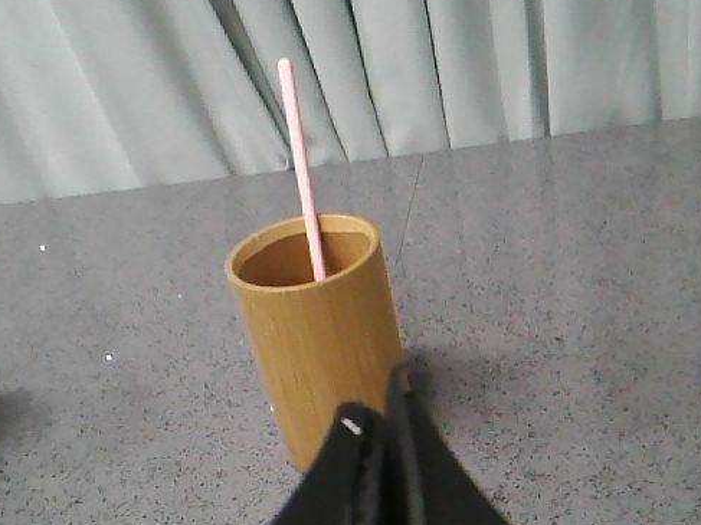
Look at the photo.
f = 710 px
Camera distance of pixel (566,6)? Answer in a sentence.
Seen from the camera, pixel (566,6) lies at a depth of 0.695 metres.
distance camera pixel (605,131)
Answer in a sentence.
The distance from the camera to pixel (605,131) is 0.743 metres.
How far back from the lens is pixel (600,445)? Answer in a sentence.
The depth of pixel (600,445) is 0.382 metres.
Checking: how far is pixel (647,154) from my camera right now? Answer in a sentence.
The scene depth at pixel (647,154) is 0.676 metres.
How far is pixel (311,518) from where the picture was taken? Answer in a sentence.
The depth of pixel (311,518) is 0.079 metres.
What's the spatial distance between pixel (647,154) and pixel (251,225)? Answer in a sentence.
Taking depth into account, pixel (647,154) and pixel (251,225) are 0.393 metres apart.
